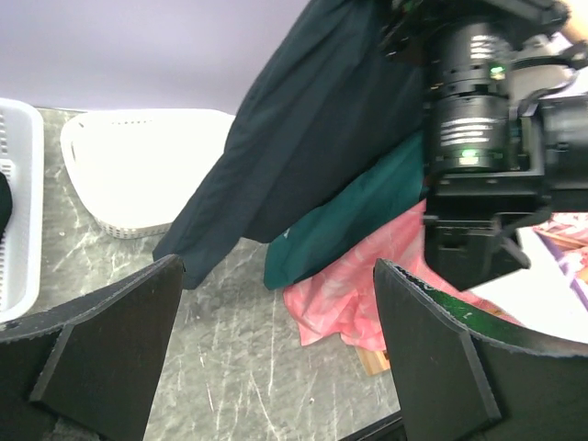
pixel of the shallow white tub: 147,175
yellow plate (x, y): not found
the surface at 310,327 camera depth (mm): 648
